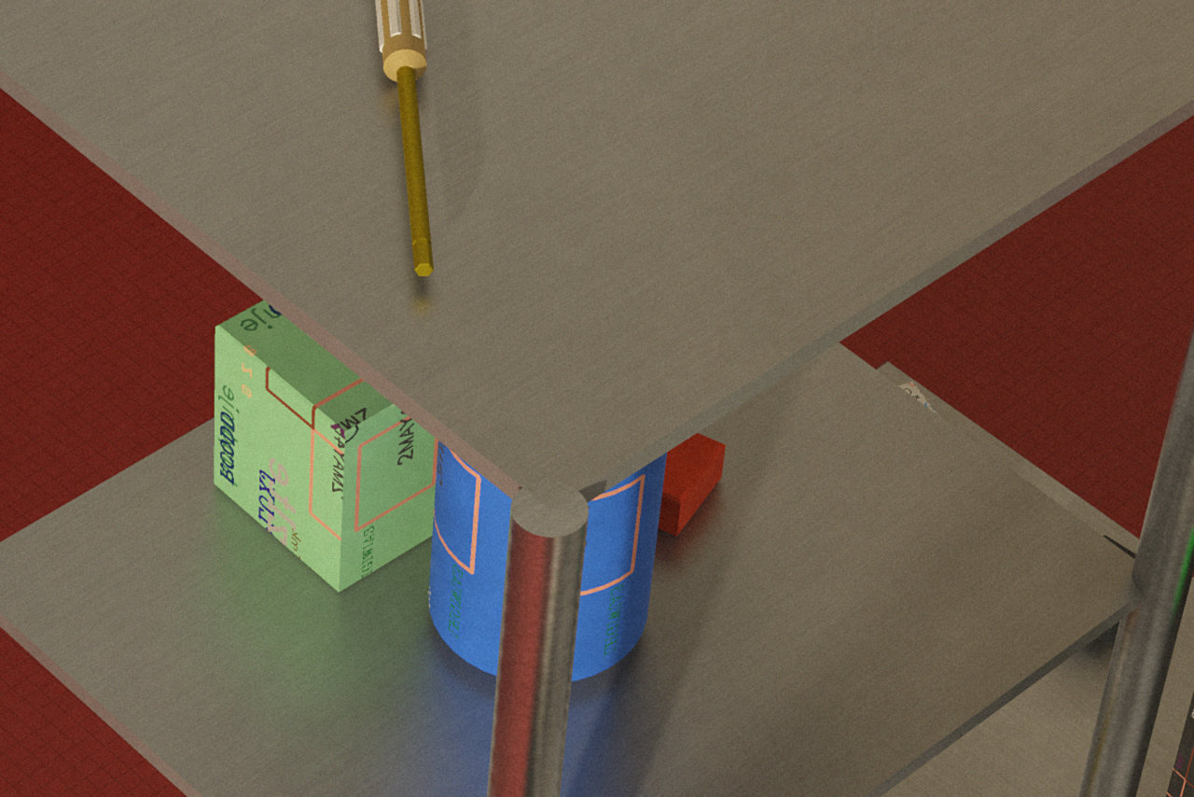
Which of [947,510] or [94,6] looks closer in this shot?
[94,6]

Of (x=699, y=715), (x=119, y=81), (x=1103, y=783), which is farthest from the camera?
(x=1103, y=783)

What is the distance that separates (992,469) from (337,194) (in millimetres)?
352

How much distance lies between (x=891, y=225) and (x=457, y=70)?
133 millimetres

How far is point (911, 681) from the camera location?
4.211 feet

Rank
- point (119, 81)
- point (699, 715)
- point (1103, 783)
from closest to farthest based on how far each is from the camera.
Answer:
point (119, 81) → point (699, 715) → point (1103, 783)

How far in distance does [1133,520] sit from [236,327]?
174.9 centimetres

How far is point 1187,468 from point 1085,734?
33.8 cm

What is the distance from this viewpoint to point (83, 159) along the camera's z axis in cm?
314.6

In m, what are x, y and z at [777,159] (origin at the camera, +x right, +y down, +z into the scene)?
(0.050, -0.066, 1.106)

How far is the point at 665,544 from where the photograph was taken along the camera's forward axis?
1.32m

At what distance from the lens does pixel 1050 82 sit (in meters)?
1.14

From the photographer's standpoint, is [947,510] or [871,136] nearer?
[871,136]

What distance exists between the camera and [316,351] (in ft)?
4.16

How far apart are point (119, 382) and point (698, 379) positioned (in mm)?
1966

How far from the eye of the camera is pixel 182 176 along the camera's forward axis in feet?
3.55

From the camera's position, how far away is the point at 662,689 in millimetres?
1273

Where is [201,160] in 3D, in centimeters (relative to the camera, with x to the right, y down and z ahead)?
(-10.8, -6.5, 108.7)

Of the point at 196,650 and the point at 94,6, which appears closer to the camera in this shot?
the point at 94,6

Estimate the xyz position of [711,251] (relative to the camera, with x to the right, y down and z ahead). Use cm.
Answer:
(3.1, -4.0, 107.6)

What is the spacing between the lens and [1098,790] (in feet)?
4.55

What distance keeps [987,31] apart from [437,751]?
11.31 inches

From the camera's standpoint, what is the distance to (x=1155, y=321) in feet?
10.17
